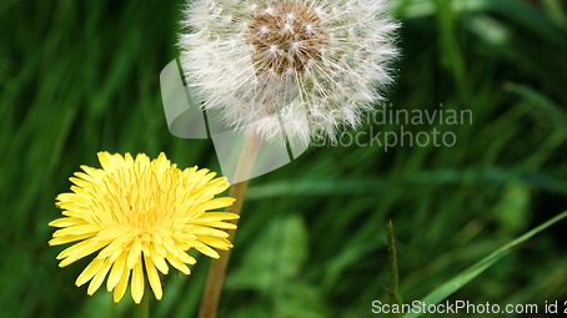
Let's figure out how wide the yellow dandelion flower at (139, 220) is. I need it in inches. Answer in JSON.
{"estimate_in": 1.5}

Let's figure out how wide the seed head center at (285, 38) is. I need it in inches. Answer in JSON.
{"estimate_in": 0.7}

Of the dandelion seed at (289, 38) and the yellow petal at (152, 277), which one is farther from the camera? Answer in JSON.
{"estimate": "dandelion seed"}

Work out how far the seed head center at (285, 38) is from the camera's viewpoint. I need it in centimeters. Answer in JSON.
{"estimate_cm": 30.0}

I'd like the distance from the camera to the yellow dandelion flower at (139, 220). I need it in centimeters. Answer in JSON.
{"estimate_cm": 26.9}

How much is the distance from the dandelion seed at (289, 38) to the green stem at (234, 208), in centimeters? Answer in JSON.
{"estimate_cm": 4.1}

